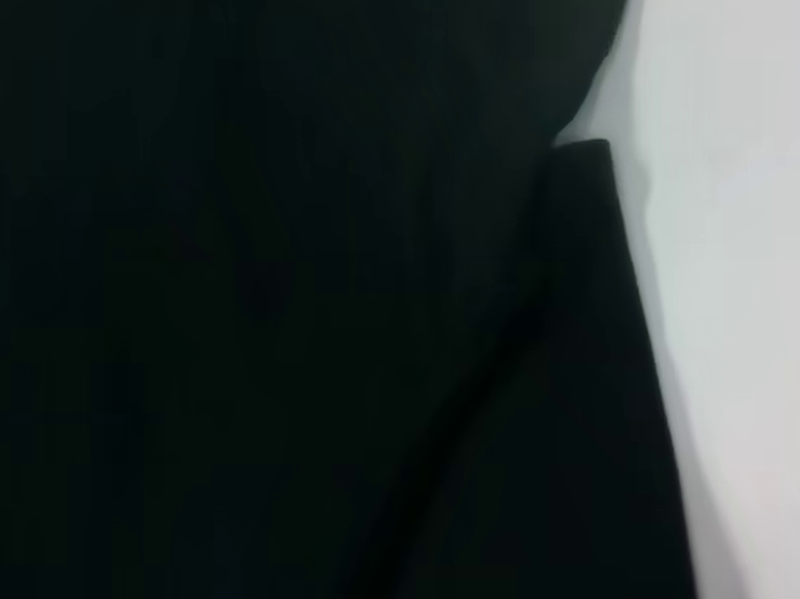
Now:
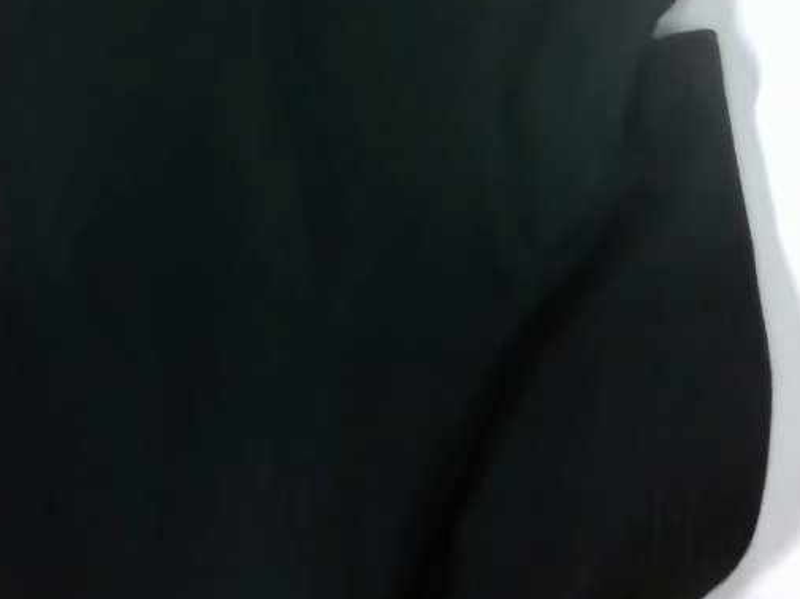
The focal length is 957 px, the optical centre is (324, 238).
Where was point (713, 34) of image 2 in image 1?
[606, 143]
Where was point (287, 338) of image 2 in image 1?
[217, 426]
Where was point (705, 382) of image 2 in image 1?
[600, 472]
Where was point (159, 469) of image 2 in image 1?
[91, 555]
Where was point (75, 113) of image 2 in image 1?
[29, 208]
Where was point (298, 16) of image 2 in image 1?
[238, 121]
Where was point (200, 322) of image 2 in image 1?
[136, 410]
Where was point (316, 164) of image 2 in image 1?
[249, 259]
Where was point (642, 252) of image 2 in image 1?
[543, 347]
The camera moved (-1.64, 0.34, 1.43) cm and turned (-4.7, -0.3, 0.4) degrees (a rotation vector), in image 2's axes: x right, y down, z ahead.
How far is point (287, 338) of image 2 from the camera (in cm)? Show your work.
Same point in image 1: (217, 426)
Lens distortion: small
Corrected for the turn = (217, 426) rotated by (4.7, 0.3, -0.4) degrees = (224, 346)
Parallax in x = 224 − 287 = -63 px
Pixels from centre = 224 − 324 = -100 px
Depth = (focal length × move right − pixels from centre × move ahead) / parallax = (957 × (-1.64) − (-100) × 1.43) / (-63) = (-1569.48 − (-143)) / (-63) = -1426.48 / (-63) = 22.6 cm
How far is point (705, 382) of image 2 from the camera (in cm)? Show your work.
Same point in image 1: (600, 472)
Lens distortion: small
Corrected for the turn = (600, 472) rotated by (4.7, 0.3, -0.4) degrees = (602, 389)
Parallax in x = 602 − 705 = -103 px
Pixels from centre = 602 − 324 = 278 px
Depth = (focal length × move right − pixels from centre × move ahead) / parallax = (957 × (-1.64) − 278 × 1.43) / (-103) = (-1569.48 − 397.54) / (-103) = -1967.02 / (-103) = 19.1 cm
